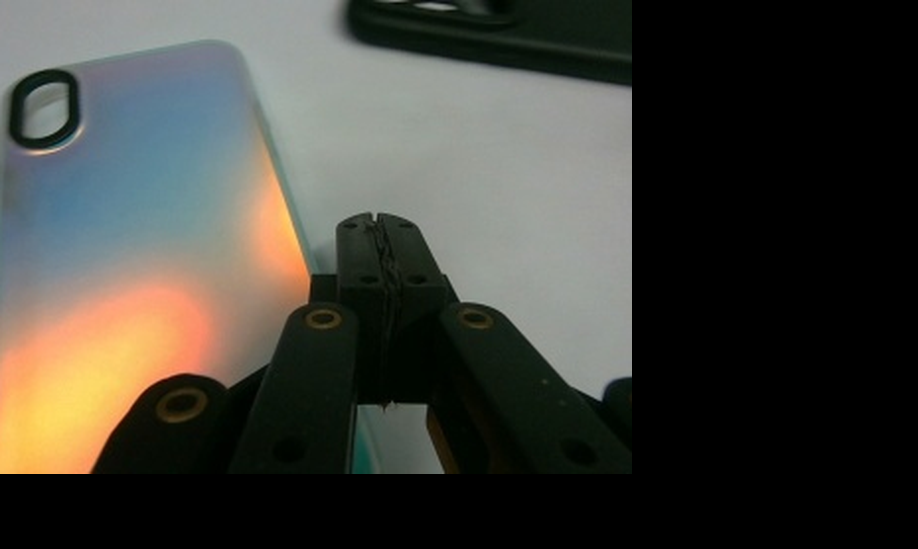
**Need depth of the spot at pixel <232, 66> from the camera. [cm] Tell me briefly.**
Somewhere near 14.5 cm.

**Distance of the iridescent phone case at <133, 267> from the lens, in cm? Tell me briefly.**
10.1 cm from the camera.

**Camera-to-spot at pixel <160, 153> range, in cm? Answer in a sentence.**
It's 11.8 cm away.

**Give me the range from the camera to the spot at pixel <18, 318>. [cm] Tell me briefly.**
Somewhere near 9.6 cm.

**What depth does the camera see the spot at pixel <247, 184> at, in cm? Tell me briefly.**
11.6 cm from the camera.

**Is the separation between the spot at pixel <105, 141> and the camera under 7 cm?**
No.

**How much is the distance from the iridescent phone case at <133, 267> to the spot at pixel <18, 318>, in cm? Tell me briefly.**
About 2.6 cm apart.

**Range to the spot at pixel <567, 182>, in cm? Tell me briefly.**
Maybe 13.0 cm.

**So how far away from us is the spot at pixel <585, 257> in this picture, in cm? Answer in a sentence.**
It's 11.8 cm away.

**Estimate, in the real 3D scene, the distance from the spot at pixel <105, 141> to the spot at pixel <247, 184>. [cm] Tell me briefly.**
Roughly 4.2 cm.

